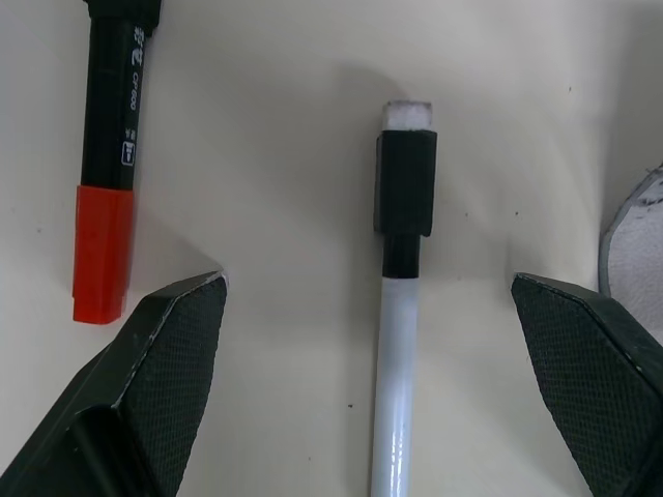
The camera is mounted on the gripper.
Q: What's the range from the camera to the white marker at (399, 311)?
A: 4.1in from the camera.
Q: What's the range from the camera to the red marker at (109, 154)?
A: 3.6in from the camera.
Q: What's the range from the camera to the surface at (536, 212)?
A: 4.0in from the camera.
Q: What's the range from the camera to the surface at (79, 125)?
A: 3.7in from the camera.
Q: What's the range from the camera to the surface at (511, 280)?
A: 4.1in from the camera.
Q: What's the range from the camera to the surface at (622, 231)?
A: 4.0in from the camera.
